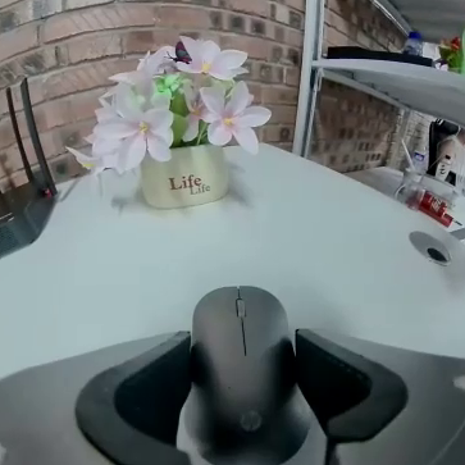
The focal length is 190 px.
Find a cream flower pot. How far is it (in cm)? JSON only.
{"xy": [195, 173], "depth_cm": 22.6}
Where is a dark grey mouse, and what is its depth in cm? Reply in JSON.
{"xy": [246, 410], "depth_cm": 8.3}
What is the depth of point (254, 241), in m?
0.199
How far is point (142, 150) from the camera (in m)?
0.146
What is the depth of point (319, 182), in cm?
32.9
